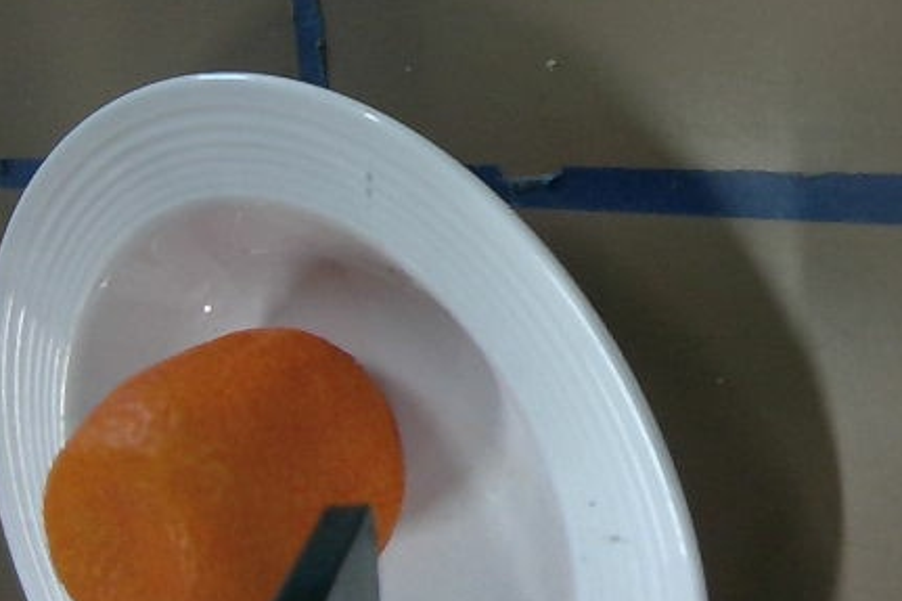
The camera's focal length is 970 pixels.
<question>hand lined up w/ the orange located at <193, 484> to within 2 inches? Yes or no?</question>
<answer>No</answer>
<question>Is the plate located at <216, 204> inside 3 inches of the manipulator's finger tips? Yes or no?</question>
<answer>No</answer>
